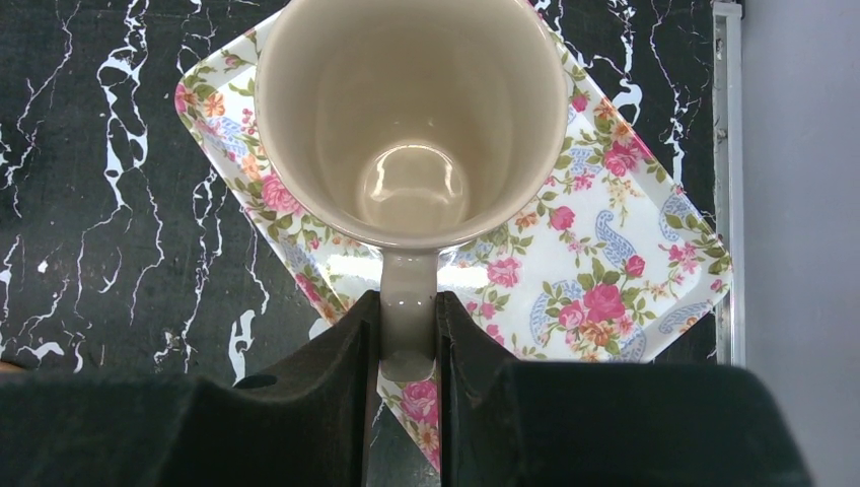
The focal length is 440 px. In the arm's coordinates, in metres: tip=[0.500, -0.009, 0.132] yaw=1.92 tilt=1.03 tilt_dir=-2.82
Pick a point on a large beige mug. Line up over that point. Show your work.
Large beige mug: at (410, 101)
Going straight down, the gripper lands at: (407, 300)
Gap right in the image ≈ 0.001 m
Gap up in the image ≈ 0.073 m
Image right, in the arm's axes = (cos(yaw), sin(yaw)) = (cos(1.92), sin(1.92)) = (-0.342, 0.940)
Image up, in the arm's axes = (-sin(yaw), cos(yaw)) = (-0.940, -0.342)
Move = gap right * image right + gap up * image up = 0.001 * (-0.342, 0.940) + 0.073 * (-0.940, -0.342) = (-0.069, -0.024) m
Target = tip + move = (0.500, -0.009) + (-0.069, -0.024) = (0.431, -0.033) m
Distance to move = sqrt((-0.069)^2 + (-0.024)^2) = 0.073 m
Lined up before the move (within 0.02 m)? 0.073 >= 0.02, so no
